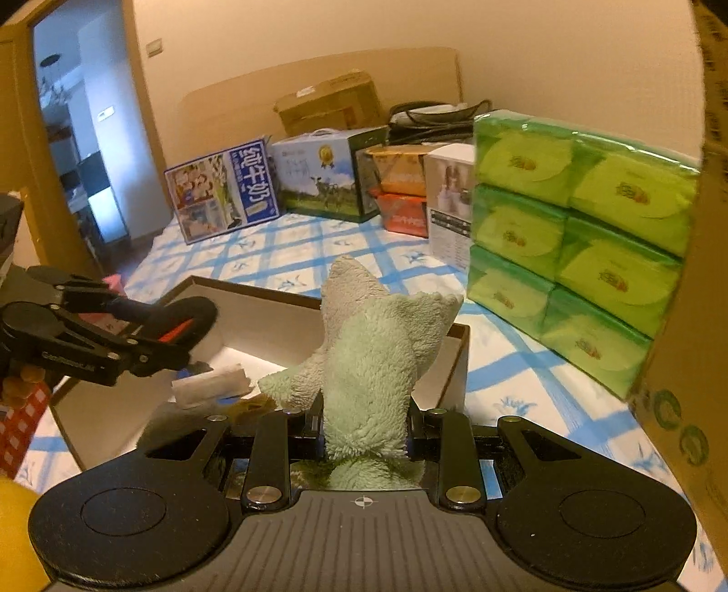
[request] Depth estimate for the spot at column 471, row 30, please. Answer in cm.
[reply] 112.4 centimeters.
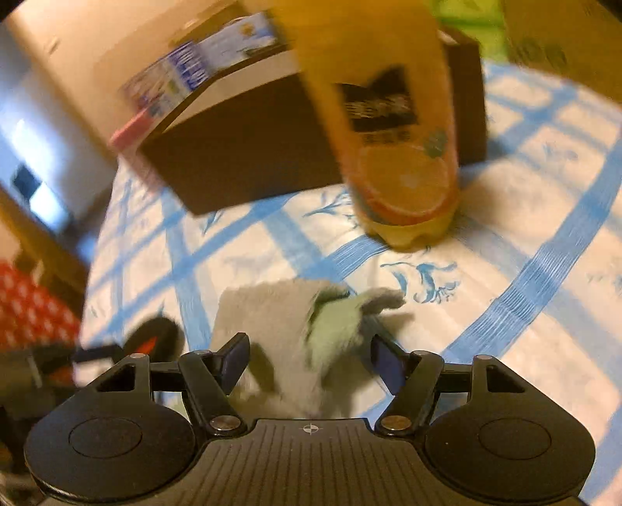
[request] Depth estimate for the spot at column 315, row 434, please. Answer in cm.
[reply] 5.9 centimeters.
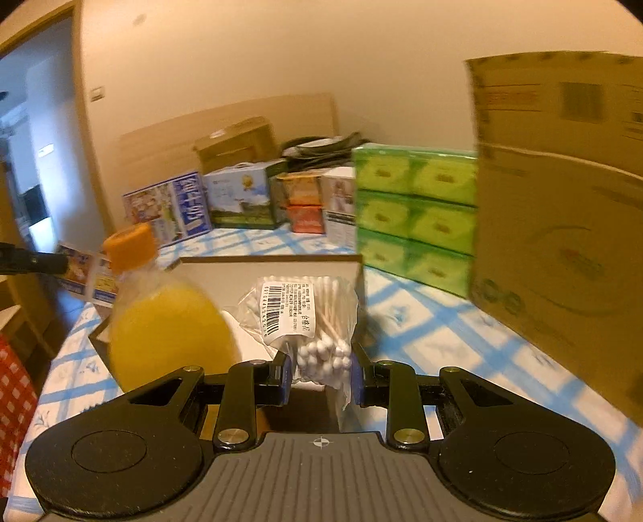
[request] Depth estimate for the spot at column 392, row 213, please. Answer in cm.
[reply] 55.9 centimeters.
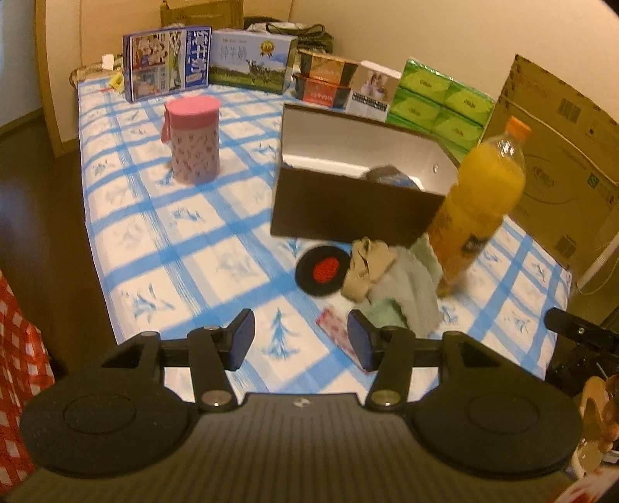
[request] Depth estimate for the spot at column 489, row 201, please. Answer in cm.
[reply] 28.5 centimeters.
